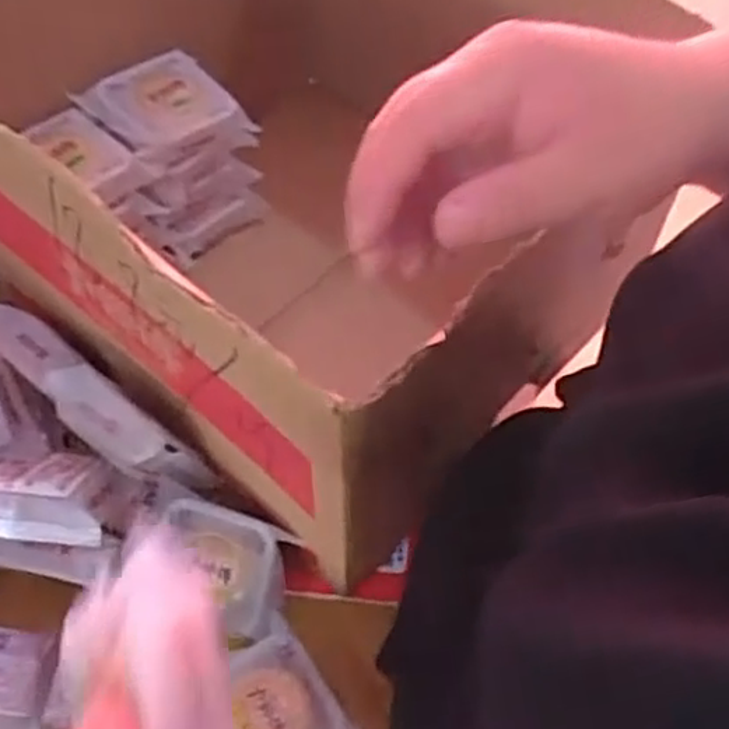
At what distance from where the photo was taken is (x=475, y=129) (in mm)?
298

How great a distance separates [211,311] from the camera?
0.380 m

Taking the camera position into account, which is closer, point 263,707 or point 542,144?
point 542,144

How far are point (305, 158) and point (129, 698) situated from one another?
485 mm

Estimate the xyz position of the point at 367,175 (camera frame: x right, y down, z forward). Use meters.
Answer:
(0.001, -0.063, 0.301)

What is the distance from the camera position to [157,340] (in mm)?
474

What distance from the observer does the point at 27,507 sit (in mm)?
473

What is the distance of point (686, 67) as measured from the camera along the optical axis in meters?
0.308

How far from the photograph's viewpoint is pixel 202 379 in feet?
1.497

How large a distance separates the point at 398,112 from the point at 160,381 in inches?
10.48

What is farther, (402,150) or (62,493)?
(62,493)

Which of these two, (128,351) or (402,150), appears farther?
(128,351)

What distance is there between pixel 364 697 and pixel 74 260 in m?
0.290

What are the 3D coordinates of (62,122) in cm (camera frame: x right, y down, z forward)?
(-18.7, -15.0, 57.4)

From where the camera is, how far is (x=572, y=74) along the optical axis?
0.296 m

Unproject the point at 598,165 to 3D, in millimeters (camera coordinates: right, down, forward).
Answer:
(76, -64, 292)

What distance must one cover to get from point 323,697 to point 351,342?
25.5 centimetres

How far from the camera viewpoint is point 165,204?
60.3 centimetres

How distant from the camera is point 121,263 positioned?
43.7cm

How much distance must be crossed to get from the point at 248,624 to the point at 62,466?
135mm

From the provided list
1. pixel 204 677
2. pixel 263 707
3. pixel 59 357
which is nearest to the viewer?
pixel 204 677

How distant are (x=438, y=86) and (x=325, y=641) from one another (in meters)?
0.351

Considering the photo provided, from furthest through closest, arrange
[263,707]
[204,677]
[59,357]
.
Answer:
[59,357] > [263,707] > [204,677]
